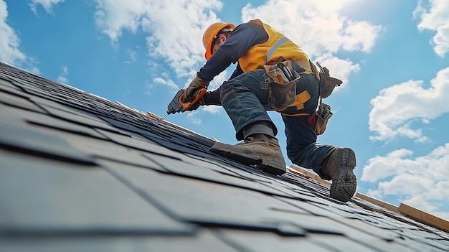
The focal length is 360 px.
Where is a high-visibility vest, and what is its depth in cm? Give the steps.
Position in the image: (270, 50)
Edge pixels: (239, 58), (297, 45)
Apparent size = √((297 - 239)² + (58 - 45)²) = 59 px
Physical size ≈ 29.2 cm
Distance from the camera = focal length · physical size / apparent size = 360 · 29.2 / 59 = 178.2 cm
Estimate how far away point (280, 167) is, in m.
1.379
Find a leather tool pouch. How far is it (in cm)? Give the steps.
Position in the image: (280, 85)
Edge pixels: (278, 63), (282, 108)
Apparent size = √((282 - 278)² + (108 - 63)²) = 45 px
Physical size ≈ 19.7 cm
Distance from the camera = focal length · physical size / apparent size = 360 · 19.7 / 45 = 157.6 cm
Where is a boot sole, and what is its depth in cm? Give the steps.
Position in the image: (249, 159)
Edge pixels: (211, 147), (285, 172)
Apparent size = √((285 - 211)² + (172 - 147)²) = 78 px
Physical size ≈ 28.4 cm
Distance from the camera = focal length · physical size / apparent size = 360 · 28.4 / 78 = 131.1 cm
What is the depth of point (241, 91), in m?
1.525
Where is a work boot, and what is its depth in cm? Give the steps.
Position in the image: (255, 153)
Edge pixels: (214, 144), (283, 159)
Apparent size = √((283 - 214)² + (159 - 144)²) = 71 px
Physical size ≈ 26.4 cm
Distance from the camera = focal length · physical size / apparent size = 360 · 26.4 / 71 = 133.9 cm
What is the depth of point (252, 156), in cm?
131.0
